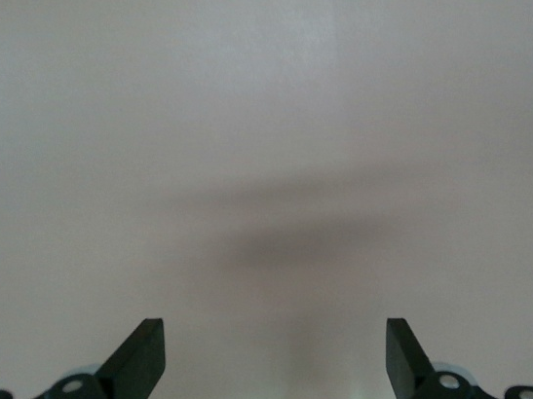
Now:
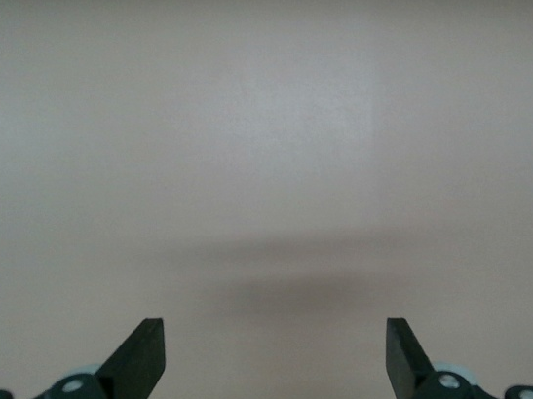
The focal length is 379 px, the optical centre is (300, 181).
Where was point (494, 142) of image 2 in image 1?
[466, 37]
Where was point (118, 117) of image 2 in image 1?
[58, 38]
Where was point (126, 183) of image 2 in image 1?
[79, 110]
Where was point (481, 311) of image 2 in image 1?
[454, 215]
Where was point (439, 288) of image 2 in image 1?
[412, 195]
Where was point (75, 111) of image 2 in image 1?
[9, 34]
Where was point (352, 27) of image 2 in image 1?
out of view
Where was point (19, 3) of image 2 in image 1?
out of view
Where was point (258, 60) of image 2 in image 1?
out of view
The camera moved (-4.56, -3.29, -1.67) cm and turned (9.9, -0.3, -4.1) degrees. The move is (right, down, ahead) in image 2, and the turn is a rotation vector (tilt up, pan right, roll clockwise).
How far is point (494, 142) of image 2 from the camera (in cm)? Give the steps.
Match in image 1: (466, 37)
Lens distortion: small
Corrected for the turn = (466, 37) rotated by (-9.9, 0.3, 4.1) degrees = (468, 119)
Shift in x = 468 - 494 = -26 px
Pixels from centre = 468 - 300 = 168 px
Depth = (focal length * move right - pixels from centre * move ahead) / shift = (379 * (-4.56) - 168 * (-1.67)) / (-26) = (-1728.24 - (-280.56)) / (-26) = -1447.68 / (-26) = 55.7 cm
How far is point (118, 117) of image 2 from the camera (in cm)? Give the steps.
Match in image 1: (58, 38)
Lens distortion: small
Corrected for the turn = (58, 38) rotated by (-9.9, 0.3, 4.1) degrees = (81, 94)
Shift in x = 81 - 118 = -37 px
Pixels from centre = 81 - 300 = -219 px
Depth = (focal length * move right - pixels from centre * move ahead) / shift = (379 * (-4.56) - (-219) * (-1.67)) / (-37) = (-1728.24 - 365.73) / (-37) = -2093.97 / (-37) = 56.6 cm
